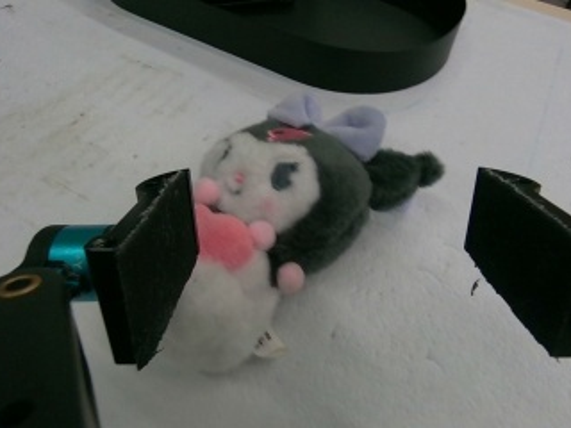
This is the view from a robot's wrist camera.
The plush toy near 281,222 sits 12.5 cm from the camera.
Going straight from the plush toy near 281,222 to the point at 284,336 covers 5.1 cm.
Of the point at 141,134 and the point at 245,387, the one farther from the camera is the point at 141,134.
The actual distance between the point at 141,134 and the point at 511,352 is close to 20.3 cm.
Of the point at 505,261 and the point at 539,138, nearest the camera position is the point at 505,261.
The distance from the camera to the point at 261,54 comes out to 24.6 cm.
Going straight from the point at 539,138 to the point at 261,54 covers 17.6 cm.
